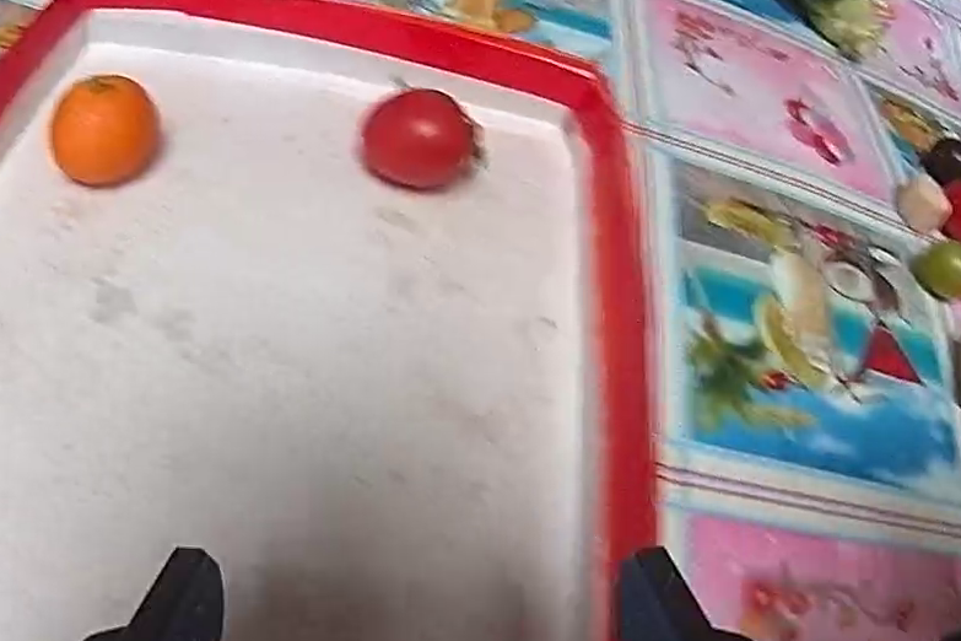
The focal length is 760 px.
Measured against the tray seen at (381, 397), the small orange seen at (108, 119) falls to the left in the image.
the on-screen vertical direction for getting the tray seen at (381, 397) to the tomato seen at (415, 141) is up
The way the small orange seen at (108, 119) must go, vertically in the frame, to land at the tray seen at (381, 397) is down.
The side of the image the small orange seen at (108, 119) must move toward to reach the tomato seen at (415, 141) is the right.
